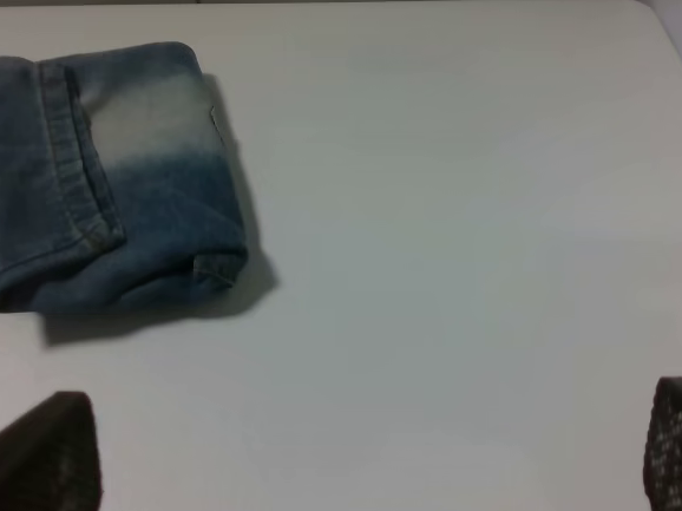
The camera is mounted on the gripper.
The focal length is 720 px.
distance camera to the surface at (360, 65) (inches) ... 24.1
estimated depth of the surface at (564, 443) (inches) ... 15.5
the surface at (557, 372) depth estimate (inches) ... 16.6
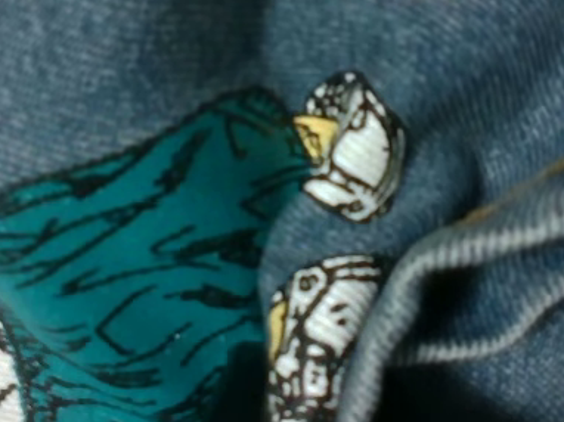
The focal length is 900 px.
distance camera to the surface at (405, 45) (inches) ... 3.6
estimated depth of the surface at (325, 313) (inches) ... 3.6
the surface at (502, 80) depth estimate (inches) ... 3.6
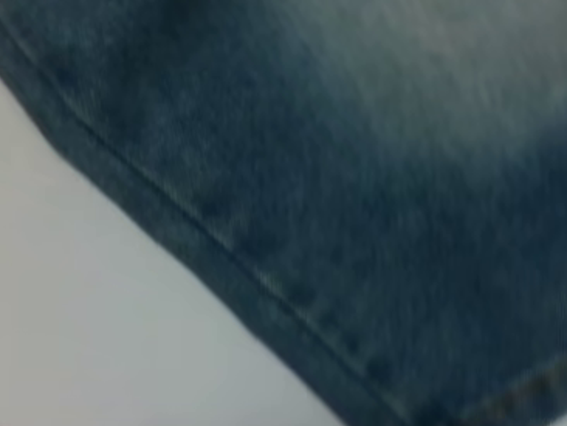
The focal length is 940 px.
distance camera to the surface at (515, 295) (inches) ... 10.6
estimated depth of the surface at (228, 157) (inches) ... 9.8
the surface at (316, 157) depth estimate (inches) ... 9.9
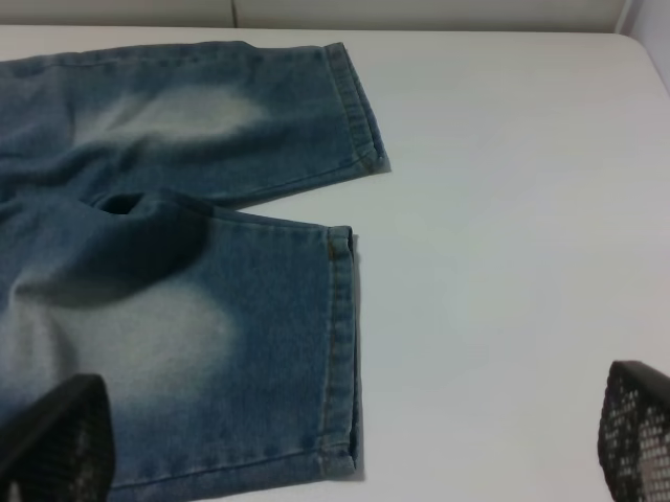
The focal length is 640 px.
distance camera to the surface at (522, 221) (inches) ... 19.8
estimated depth of the surface at (295, 461) (inches) ... 14.6
the surface at (74, 279) depth estimate (inches) ... 16.7
